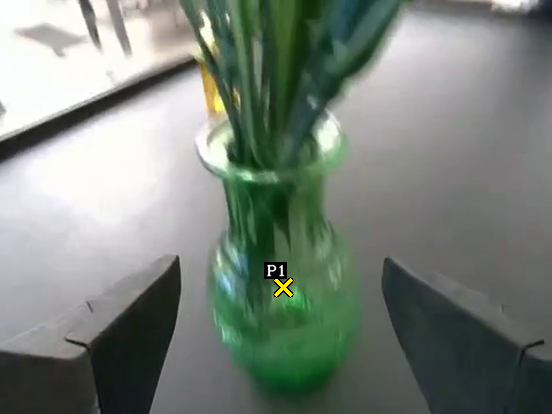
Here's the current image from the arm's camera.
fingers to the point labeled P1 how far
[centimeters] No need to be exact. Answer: I estimate 4 cm.
